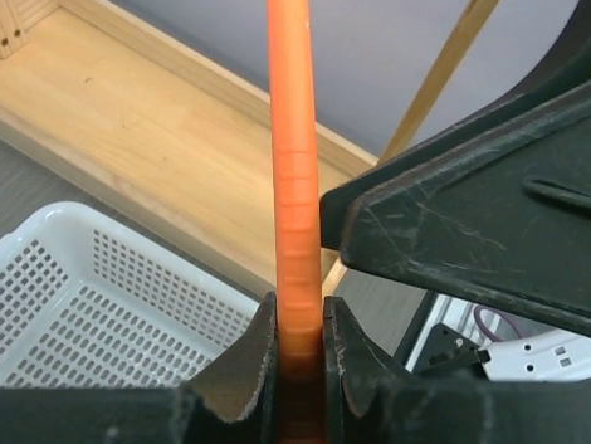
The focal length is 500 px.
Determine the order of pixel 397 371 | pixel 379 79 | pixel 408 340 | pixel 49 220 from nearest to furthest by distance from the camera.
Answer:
1. pixel 397 371
2. pixel 49 220
3. pixel 408 340
4. pixel 379 79

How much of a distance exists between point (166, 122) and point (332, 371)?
646mm

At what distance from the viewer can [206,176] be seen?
0.66 m

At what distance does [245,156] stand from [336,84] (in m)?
0.17

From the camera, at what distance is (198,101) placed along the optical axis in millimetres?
715

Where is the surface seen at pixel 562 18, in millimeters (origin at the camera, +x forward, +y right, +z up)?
(495, 273, 208)

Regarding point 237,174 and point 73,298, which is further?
point 237,174

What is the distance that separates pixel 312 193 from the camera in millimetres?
115

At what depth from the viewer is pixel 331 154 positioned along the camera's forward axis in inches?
27.35

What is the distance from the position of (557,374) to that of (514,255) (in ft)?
1.32

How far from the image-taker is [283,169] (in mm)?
114

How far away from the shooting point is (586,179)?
0.304 feet

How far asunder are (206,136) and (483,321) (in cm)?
44.7

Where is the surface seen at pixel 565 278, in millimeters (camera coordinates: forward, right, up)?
(94, 53, -11)

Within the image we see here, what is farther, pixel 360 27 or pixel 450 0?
pixel 360 27

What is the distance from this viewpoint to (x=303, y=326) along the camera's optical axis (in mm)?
114

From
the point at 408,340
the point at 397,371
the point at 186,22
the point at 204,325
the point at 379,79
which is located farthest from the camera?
the point at 186,22

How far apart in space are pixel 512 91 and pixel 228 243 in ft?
1.52

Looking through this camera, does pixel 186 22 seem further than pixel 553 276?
Yes

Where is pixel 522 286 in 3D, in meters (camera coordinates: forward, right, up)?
(0.094, 0.044, -0.013)

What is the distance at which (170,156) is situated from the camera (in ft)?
2.18

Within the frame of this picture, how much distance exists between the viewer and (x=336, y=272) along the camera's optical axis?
1.897ft
